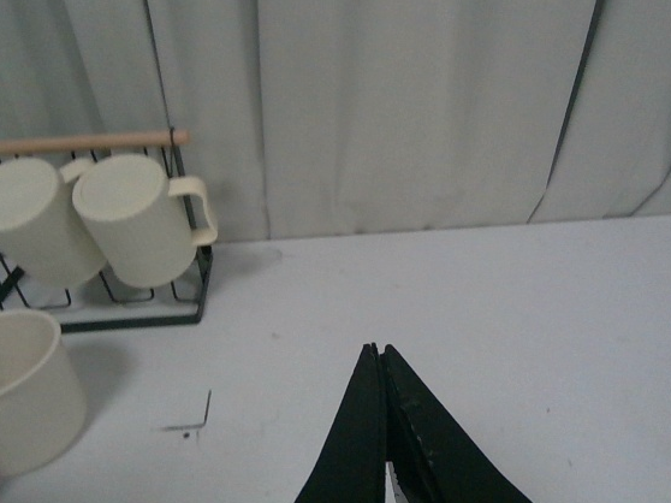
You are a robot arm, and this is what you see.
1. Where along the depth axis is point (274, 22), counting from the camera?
42.7 centimetres
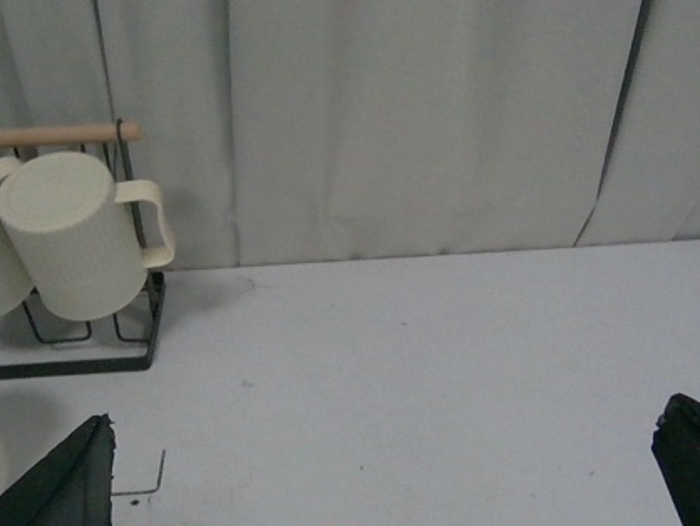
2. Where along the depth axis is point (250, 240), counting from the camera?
62.3 centimetres
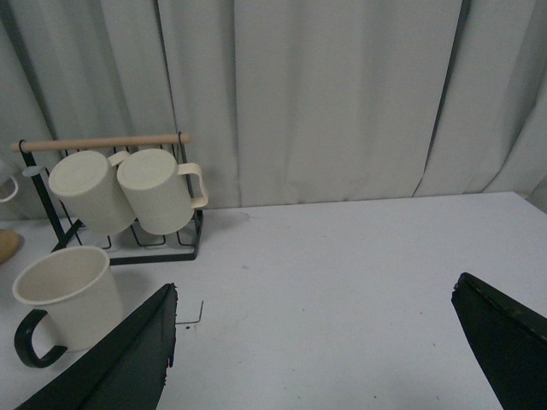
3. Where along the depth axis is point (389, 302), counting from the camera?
43.5 centimetres
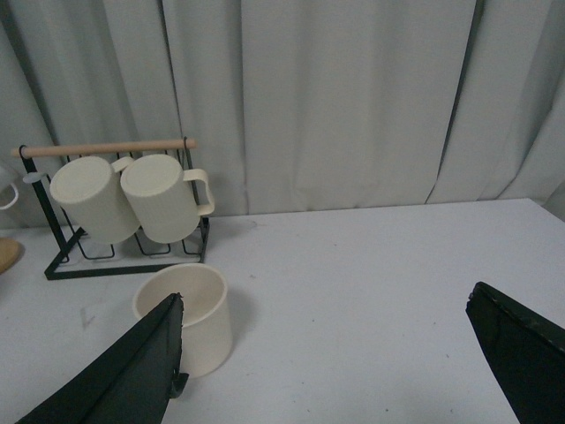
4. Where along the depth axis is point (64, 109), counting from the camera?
50.7 centimetres
